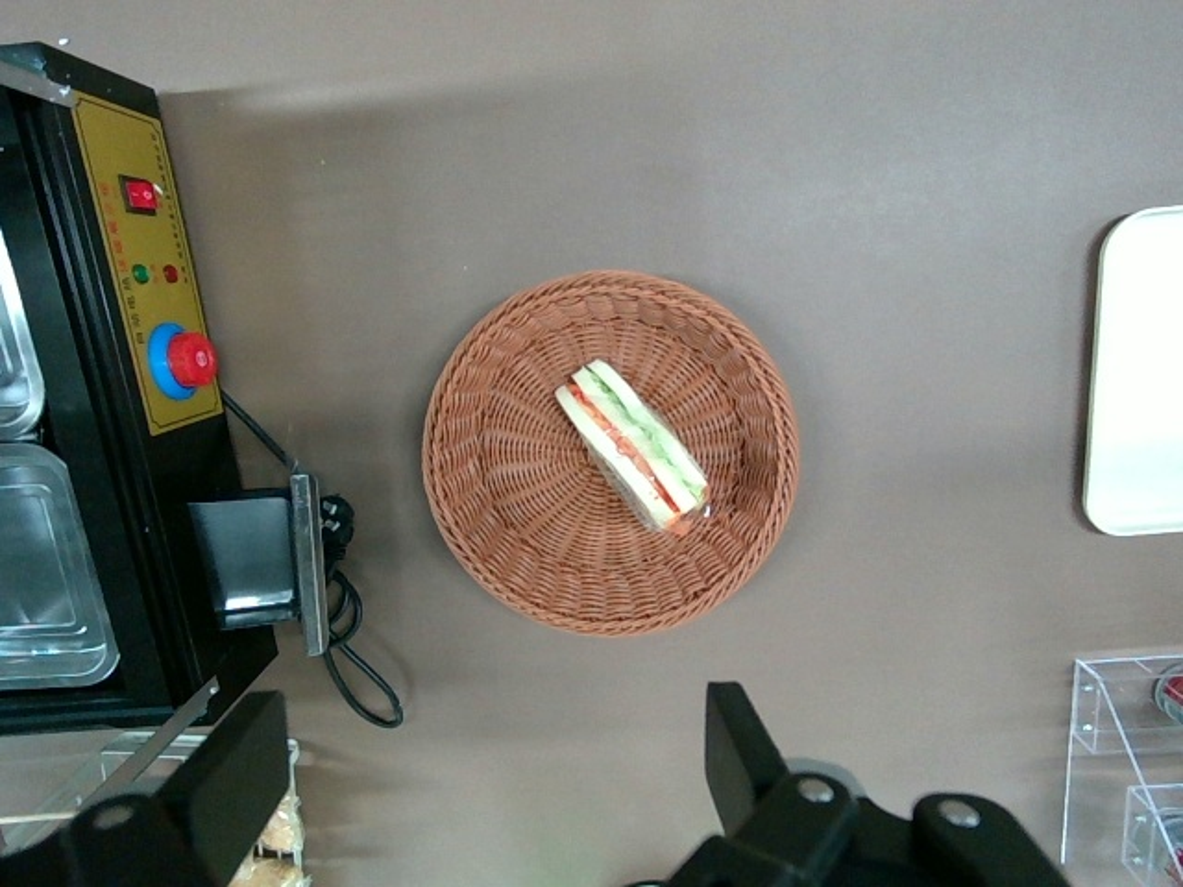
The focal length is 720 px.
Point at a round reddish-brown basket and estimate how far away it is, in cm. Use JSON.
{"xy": [500, 461], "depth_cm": 60.7}
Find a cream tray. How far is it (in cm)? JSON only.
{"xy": [1139, 370], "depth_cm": 57.6}
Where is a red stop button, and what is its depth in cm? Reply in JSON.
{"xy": [193, 361], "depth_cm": 53.2}
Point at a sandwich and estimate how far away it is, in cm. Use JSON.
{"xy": [633, 451], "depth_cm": 51.0}
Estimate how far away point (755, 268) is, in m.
0.572
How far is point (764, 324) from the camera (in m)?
0.582
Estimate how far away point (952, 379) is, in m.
0.587
